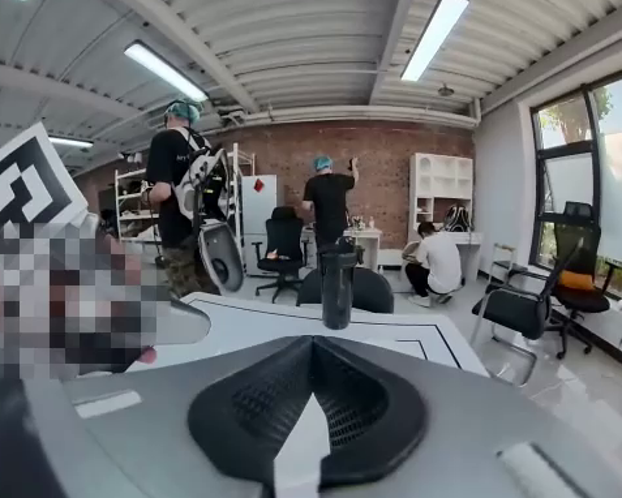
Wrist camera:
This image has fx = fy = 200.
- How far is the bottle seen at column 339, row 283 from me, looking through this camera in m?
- 0.41 m
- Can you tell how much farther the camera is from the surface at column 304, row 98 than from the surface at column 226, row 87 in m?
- 0.68 m
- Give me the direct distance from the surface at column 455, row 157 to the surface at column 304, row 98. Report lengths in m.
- 2.59 m
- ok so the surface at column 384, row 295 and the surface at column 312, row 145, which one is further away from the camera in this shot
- The surface at column 312, row 145
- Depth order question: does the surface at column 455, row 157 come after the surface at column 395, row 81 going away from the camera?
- Yep
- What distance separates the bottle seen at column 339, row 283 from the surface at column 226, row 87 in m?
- 2.95 m
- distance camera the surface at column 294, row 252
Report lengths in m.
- 2.50 m
